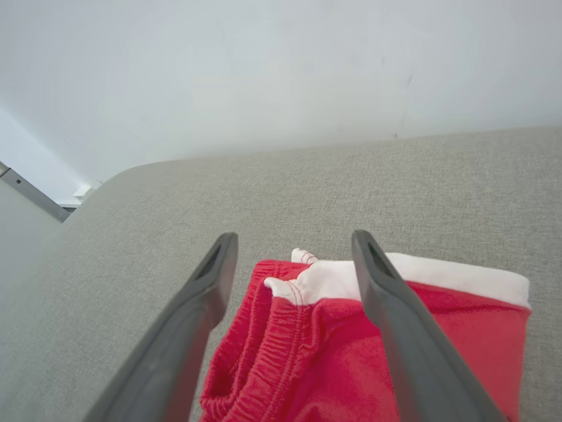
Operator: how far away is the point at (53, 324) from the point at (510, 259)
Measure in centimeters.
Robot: 45.0 centimetres
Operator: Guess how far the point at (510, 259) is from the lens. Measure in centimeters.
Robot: 17.2 centimetres
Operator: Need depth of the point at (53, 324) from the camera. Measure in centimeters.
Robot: 33.1 centimetres
